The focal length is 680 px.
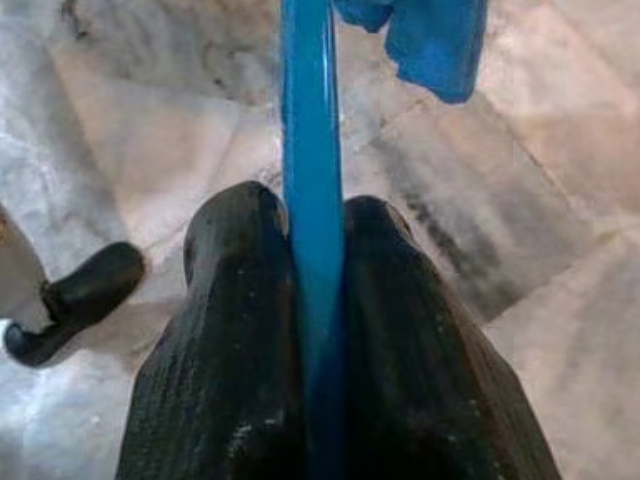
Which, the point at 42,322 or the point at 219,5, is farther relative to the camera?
the point at 219,5

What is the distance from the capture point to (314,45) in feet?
0.301

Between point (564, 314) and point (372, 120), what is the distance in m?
0.291

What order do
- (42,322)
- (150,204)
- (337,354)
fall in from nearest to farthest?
1. (337,354)
2. (42,322)
3. (150,204)

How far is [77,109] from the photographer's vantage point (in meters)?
0.798

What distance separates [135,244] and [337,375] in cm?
70.5

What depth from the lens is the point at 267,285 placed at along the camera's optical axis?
0.226 ft

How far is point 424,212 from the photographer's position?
0.753 meters

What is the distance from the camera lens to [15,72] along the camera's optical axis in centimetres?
81.7

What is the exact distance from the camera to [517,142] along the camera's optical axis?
0.778 m

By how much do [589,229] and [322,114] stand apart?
2.352 feet

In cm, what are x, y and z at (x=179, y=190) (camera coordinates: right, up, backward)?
(-16.3, 5.6, -76.2)

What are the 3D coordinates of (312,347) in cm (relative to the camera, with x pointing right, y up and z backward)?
(-0.1, -1.1, -7.2)

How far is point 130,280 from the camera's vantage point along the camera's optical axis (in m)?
0.713

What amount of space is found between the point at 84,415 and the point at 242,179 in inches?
12.12

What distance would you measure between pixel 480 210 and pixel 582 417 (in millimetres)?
228

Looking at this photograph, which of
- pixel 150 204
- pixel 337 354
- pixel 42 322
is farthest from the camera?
pixel 150 204

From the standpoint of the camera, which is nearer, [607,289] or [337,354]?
[337,354]

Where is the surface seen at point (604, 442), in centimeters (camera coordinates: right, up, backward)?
(26.8, -19.2, -67.9)

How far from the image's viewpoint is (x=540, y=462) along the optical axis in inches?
2.57

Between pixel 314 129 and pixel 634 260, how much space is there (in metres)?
0.725

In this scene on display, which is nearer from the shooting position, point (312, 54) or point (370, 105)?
point (312, 54)

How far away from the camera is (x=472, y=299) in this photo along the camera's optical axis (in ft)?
2.373
